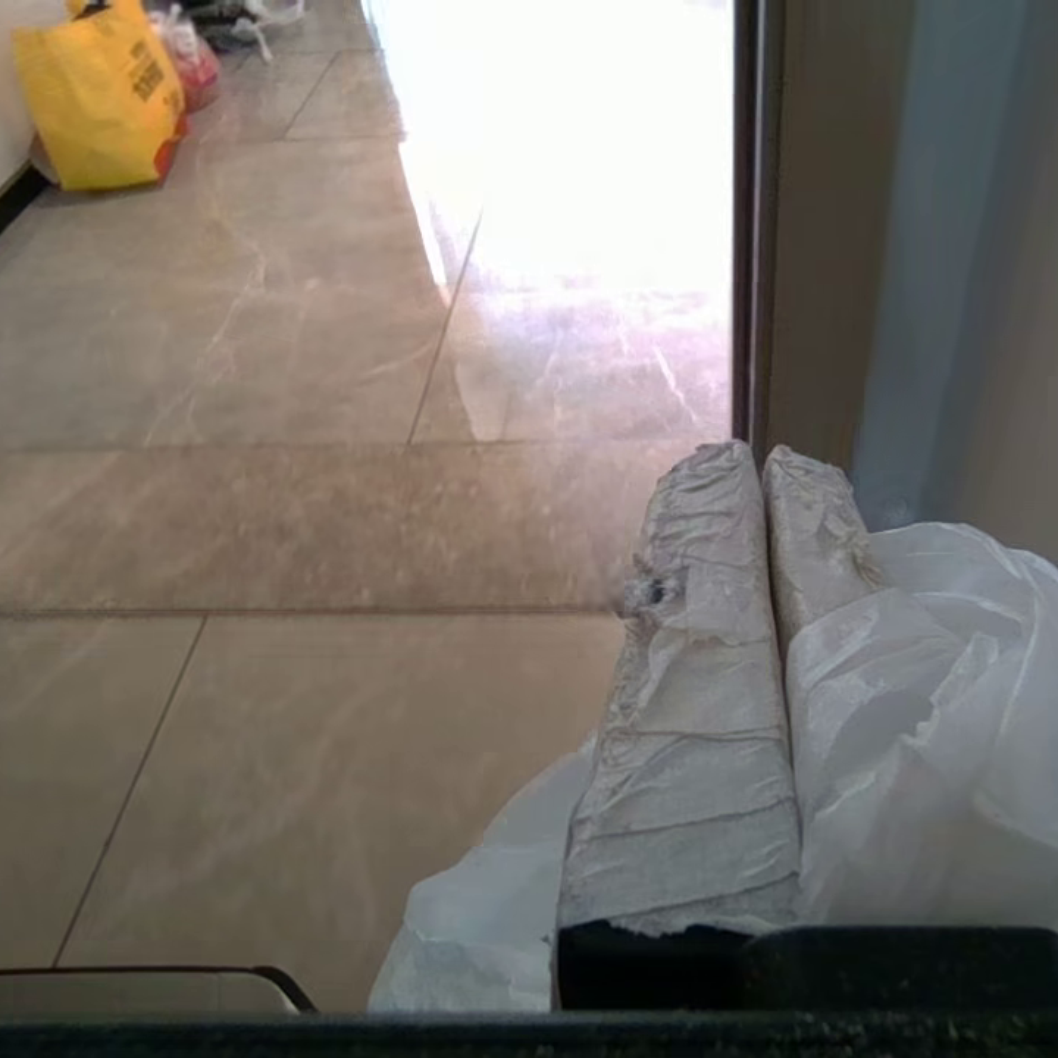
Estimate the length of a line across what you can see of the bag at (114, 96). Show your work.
True span ≈ 24.5 cm
Edges: (34, 121), (176, 78)
Apparent span = sqrt((176 - 34)^2 + (121 - 78)^2) = 148 px
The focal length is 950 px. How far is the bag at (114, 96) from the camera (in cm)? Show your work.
Depth = focal length * true span / apparent span = 950 * 24.5 / 148 = 157.3 cm
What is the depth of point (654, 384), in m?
1.203
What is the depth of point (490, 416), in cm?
116.8
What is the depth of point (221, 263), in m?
1.439
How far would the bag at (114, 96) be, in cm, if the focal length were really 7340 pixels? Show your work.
Depth = focal length * true span / apparent span = 7340 * 24.5 / 148 = 1215.1 cm
